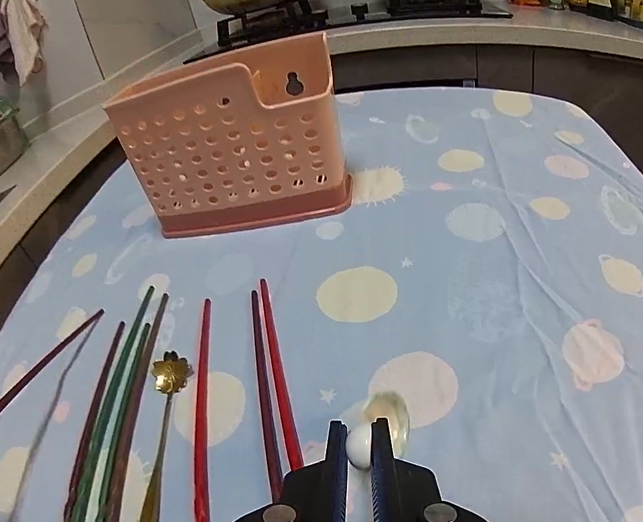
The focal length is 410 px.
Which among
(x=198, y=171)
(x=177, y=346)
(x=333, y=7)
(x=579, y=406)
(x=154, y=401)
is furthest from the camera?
(x=333, y=7)

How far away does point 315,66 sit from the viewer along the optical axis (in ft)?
1.04

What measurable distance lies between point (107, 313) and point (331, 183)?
0.712 ft

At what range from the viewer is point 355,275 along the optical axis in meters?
0.29

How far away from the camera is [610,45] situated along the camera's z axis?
61.3cm

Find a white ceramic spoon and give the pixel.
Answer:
(359,446)

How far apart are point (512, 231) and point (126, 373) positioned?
0.984ft

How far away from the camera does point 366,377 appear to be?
0.22 m

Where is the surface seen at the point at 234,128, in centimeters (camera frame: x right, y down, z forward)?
(-6.7, -10.3, 30.3)

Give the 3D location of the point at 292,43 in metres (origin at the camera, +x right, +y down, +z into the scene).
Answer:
(-0.027, -0.181, 0.310)

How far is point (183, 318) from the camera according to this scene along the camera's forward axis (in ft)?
0.96

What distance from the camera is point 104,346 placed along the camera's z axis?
29.1 cm

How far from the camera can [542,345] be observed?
211 millimetres

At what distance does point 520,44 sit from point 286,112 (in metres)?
0.66

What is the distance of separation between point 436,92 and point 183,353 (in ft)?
1.37

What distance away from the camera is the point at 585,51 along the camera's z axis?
64.7 cm

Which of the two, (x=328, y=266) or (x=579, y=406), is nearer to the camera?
(x=579, y=406)

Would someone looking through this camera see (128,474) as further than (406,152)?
No
